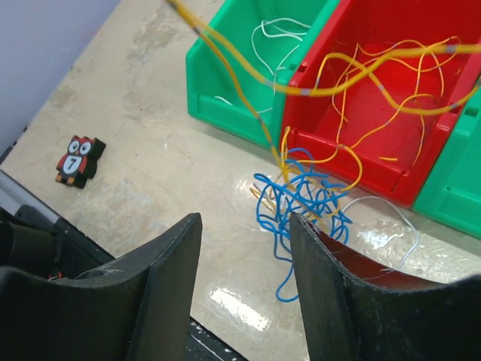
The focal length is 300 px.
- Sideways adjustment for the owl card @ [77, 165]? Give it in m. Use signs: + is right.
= -0.218
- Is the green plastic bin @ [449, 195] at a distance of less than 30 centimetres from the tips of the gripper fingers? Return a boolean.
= True
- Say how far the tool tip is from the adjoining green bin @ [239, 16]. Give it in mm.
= 268
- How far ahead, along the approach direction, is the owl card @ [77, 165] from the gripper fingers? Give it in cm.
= 18.1
